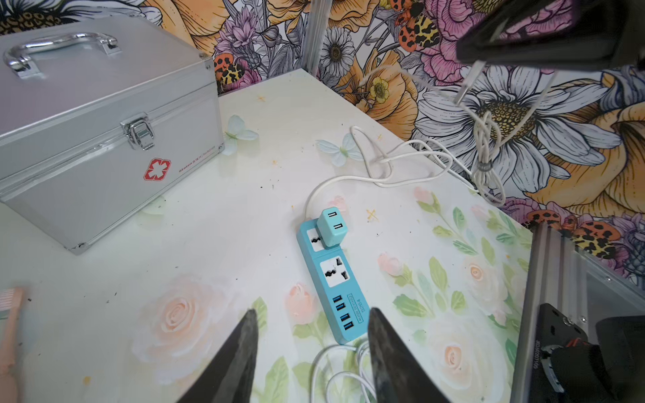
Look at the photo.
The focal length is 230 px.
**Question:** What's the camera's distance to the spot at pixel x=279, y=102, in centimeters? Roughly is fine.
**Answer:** Close to 57 cm.

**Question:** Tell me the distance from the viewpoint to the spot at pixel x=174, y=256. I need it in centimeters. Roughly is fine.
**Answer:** Maybe 31 cm.

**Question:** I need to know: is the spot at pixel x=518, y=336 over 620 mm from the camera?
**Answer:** no

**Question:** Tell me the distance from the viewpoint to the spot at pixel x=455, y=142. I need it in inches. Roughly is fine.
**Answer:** About 22 in.

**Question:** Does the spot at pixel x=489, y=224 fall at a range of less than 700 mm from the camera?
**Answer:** yes

